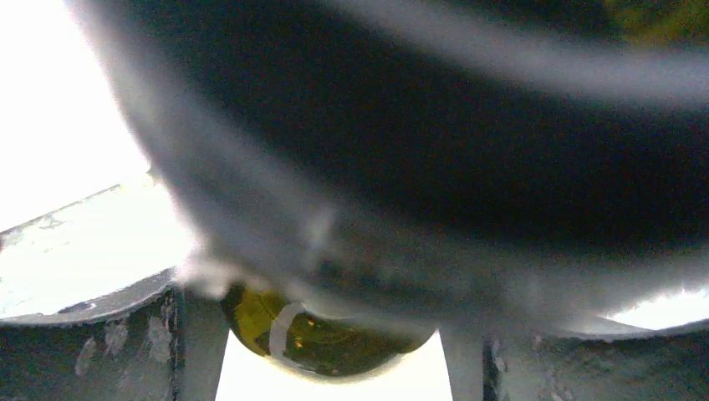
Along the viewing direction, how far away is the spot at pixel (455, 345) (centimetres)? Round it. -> about 11 centimetres
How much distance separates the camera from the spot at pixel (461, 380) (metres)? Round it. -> about 0.11 metres
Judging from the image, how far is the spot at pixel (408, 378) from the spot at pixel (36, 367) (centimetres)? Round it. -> about 28 centimetres
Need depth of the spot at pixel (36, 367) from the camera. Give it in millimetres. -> about 53 millimetres
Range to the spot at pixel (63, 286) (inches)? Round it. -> about 11 inches
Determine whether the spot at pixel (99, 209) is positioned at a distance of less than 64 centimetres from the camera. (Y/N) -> Y
